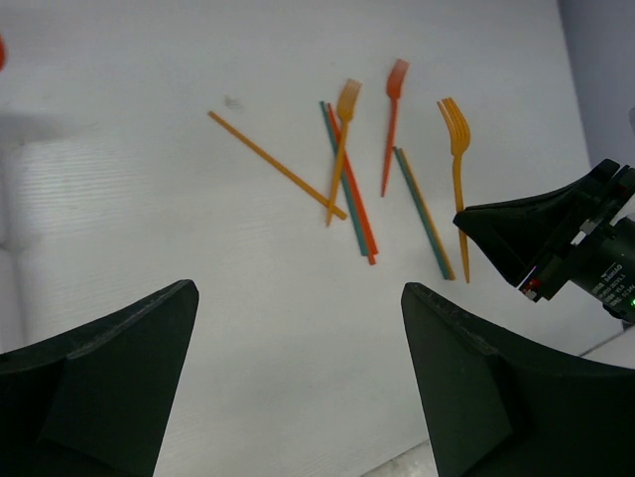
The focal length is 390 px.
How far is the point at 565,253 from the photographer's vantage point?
0.269 metres

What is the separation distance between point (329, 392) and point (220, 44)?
39.4 cm

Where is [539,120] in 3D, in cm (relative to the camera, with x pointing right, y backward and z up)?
(36.4, -61.8, 19.9)

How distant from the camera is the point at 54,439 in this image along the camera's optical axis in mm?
70

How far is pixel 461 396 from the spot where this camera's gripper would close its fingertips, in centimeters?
7.3

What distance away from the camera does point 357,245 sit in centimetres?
45.9

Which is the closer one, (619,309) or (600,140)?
(619,309)

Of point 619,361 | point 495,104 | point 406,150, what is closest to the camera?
point 406,150

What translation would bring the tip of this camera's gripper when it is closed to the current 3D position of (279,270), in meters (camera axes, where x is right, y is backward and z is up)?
(-0.031, -0.267, -0.011)

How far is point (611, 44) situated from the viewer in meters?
0.647

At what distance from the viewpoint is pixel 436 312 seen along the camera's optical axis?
0.111 metres

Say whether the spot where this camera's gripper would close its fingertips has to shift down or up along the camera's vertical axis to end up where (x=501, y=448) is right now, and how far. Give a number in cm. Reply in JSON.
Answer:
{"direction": "down", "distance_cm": 2.2}

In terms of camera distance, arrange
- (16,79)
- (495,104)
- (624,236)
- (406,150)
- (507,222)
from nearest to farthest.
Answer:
(624,236)
(507,222)
(16,79)
(406,150)
(495,104)

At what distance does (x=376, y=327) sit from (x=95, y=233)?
12.39 inches

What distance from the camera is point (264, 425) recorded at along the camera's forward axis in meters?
0.398

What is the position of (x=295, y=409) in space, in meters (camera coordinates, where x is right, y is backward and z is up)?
(-0.020, -0.413, -0.177)

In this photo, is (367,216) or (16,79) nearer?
(16,79)

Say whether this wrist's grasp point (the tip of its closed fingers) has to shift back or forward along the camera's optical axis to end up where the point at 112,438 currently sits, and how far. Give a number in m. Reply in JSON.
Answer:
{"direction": "back", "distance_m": 0.060}

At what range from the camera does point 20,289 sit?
31.9cm

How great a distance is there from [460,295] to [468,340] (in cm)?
46.6

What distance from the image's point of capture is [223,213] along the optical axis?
39.6cm

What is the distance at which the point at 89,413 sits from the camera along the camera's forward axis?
8.1 centimetres

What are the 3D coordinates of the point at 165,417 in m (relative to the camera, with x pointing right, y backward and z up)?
(-0.047, -0.121, -0.055)

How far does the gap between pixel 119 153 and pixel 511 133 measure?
1.774 feet

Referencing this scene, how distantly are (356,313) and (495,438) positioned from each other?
381 millimetres

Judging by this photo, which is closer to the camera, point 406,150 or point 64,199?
point 64,199

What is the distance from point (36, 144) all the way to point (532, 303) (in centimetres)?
64.6
